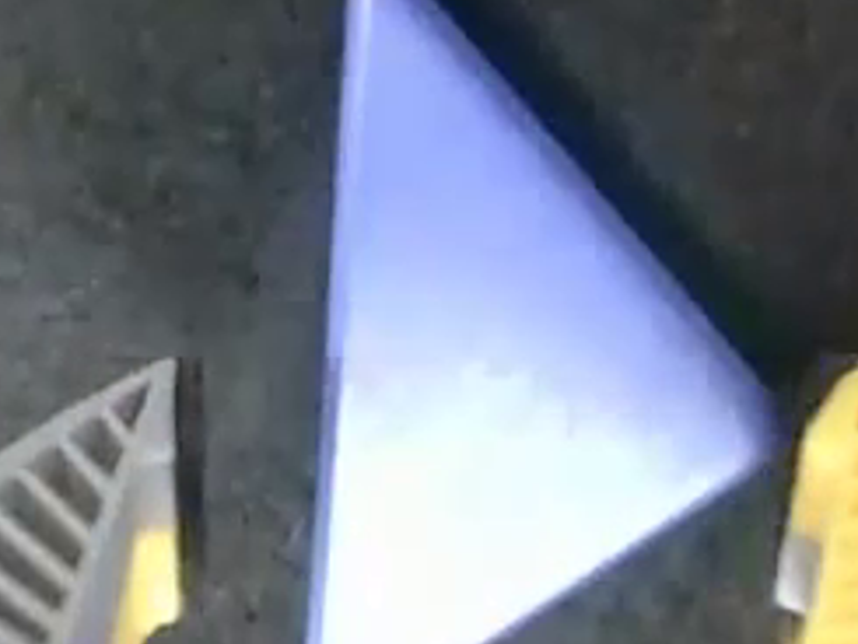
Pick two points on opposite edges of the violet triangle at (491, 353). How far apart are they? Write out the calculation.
Actual size: about 3.1 cm
Endpoints: (326, 343), (755, 371)
Size in the image = sqrt((755 - 326)^2 + (371 - 343)^2) = 430 px
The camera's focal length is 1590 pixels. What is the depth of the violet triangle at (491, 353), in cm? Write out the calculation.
Depth = focal length * actual size / size in the image = 1590 * 3.1 / 430 = 11.5 cm
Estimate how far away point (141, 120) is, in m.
0.118
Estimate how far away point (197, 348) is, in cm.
12.3
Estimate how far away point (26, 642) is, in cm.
9.6
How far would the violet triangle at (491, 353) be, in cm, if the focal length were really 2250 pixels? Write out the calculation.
Depth = focal length * actual size / size in the image = 2250 * 3.1 / 430 = 16.2 cm
